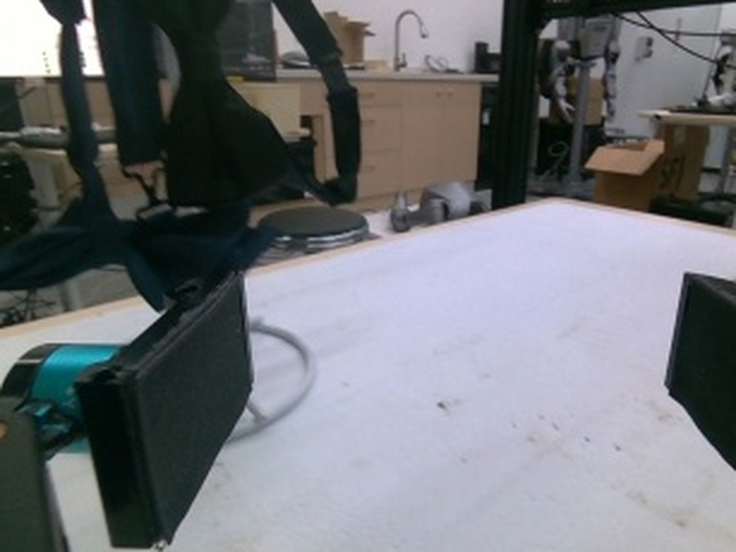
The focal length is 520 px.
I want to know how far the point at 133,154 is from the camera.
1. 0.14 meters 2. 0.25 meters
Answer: 2. 0.25 meters
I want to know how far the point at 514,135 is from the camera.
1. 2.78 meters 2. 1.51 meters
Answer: 2. 1.51 meters
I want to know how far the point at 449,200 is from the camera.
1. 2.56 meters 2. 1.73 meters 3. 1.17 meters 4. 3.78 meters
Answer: 1. 2.56 meters
